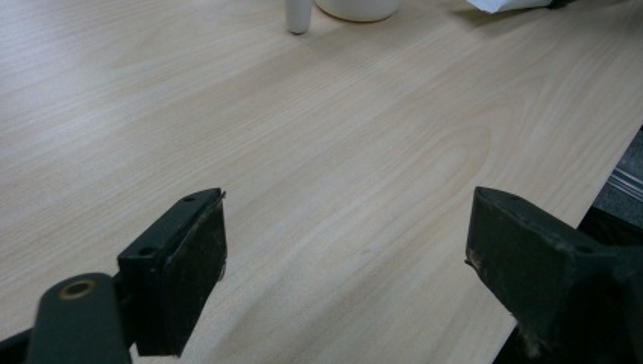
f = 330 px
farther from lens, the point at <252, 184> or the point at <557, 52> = the point at <557, 52>
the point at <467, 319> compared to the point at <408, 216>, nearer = the point at <467, 319>
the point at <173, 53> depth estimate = 210 millimeters
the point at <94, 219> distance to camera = 137 millimeters
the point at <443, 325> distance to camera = 123 millimeters
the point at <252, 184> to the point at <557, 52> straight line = 251 millimeters
